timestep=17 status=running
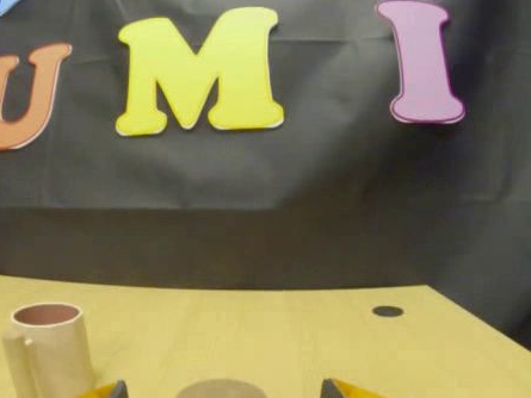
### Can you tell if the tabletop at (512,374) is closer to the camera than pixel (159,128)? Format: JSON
{"value": true}

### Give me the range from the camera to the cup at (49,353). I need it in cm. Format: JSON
{"value_cm": 28.4}

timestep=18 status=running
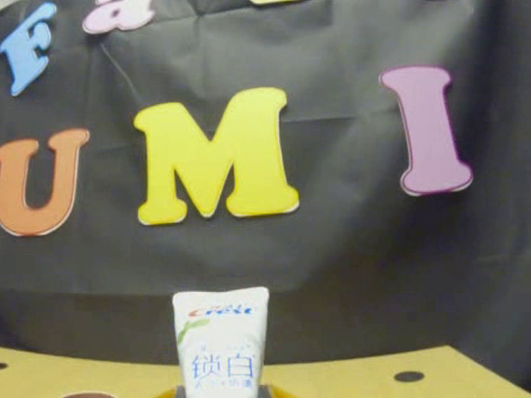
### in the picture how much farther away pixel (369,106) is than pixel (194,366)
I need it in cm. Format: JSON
{"value_cm": 63.4}

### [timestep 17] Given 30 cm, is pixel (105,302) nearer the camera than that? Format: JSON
{"value": false}

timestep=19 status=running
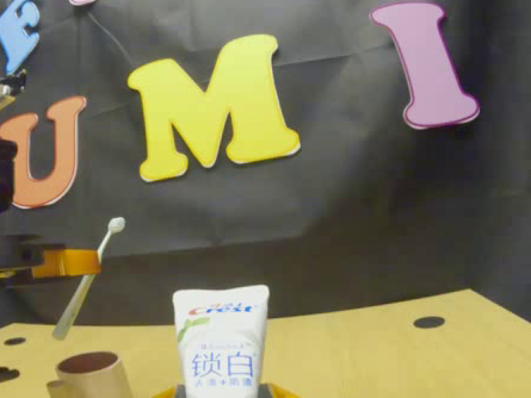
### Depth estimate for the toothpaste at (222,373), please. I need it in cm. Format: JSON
{"value_cm": 11.8}

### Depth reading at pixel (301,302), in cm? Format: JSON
{"value_cm": 73.8}

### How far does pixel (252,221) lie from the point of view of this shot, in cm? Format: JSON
{"value_cm": 75.3}

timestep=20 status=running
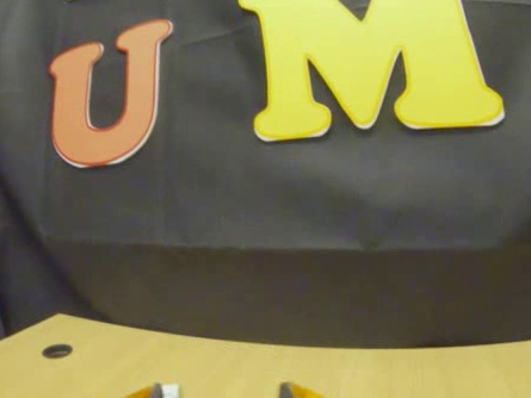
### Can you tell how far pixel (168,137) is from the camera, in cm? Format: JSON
{"value_cm": 62.8}

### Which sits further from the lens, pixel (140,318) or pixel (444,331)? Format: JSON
{"value": "pixel (140,318)"}

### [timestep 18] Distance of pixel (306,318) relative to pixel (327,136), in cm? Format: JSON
{"value_cm": 41.7}

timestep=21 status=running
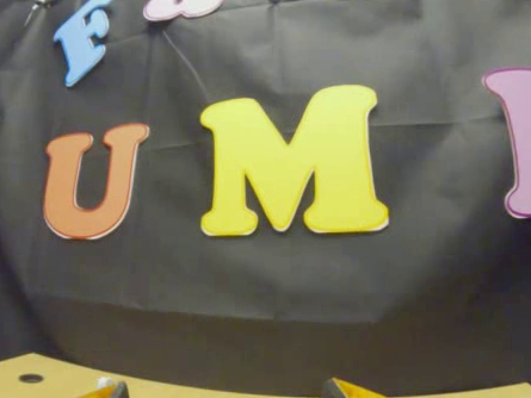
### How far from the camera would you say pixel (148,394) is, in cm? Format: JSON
{"value_cm": 63.0}

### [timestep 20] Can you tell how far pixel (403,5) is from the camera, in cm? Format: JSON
{"value_cm": 47.3}

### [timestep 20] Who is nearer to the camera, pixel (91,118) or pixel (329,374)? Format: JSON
{"value": "pixel (329,374)"}

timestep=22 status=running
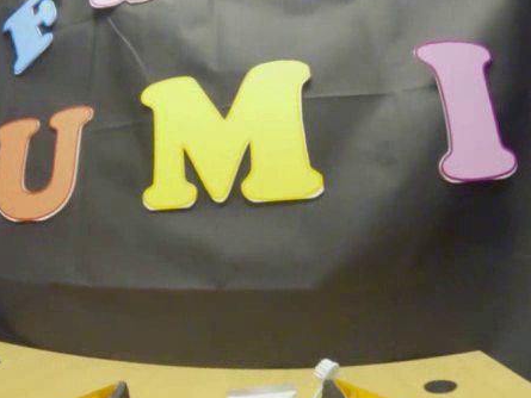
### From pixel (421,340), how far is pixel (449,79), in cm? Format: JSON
{"value_cm": 53.7}

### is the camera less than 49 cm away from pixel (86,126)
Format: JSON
{"value": false}

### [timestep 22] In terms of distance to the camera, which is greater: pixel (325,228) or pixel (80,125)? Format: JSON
{"value": "pixel (80,125)"}

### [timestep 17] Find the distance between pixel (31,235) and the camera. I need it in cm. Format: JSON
{"value_cm": 77.3}

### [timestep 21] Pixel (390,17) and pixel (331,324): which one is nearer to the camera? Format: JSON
{"value": "pixel (331,324)"}

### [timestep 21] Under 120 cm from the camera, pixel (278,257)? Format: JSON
{"value": true}

